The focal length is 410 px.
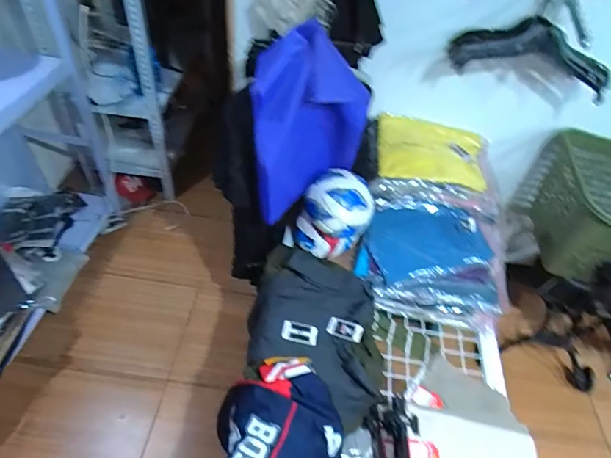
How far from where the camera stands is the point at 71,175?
2034 millimetres

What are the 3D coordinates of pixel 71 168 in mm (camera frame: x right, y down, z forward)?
(-1152, -298, 2008)

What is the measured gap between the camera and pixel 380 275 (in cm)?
119.1

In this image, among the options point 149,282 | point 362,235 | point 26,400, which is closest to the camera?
point 362,235

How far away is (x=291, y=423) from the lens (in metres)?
0.916

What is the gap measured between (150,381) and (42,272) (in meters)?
0.528

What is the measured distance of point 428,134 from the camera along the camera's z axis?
4.456 feet

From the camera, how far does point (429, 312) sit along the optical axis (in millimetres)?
1182

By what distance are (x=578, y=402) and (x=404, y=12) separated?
1.490 m

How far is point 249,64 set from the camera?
1025 millimetres

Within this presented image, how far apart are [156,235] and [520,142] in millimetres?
1554

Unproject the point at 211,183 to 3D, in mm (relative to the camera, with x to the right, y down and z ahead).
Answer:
(-478, -233, 2066)

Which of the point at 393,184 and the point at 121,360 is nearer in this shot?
the point at 393,184

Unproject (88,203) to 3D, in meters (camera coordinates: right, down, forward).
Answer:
(-0.954, -0.111, 1.792)

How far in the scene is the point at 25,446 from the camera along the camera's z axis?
1.269 m

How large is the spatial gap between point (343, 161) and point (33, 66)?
3.369ft

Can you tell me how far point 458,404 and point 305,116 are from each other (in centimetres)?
82.4

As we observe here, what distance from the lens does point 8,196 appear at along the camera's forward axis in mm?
1585

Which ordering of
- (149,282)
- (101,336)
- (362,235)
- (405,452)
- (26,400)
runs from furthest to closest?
(149,282) → (101,336) → (26,400) → (362,235) → (405,452)

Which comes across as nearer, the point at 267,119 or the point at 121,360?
the point at 267,119

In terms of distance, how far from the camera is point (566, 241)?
1267 mm

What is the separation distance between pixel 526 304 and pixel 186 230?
60.47 inches

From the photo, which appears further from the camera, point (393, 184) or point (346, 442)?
point (393, 184)
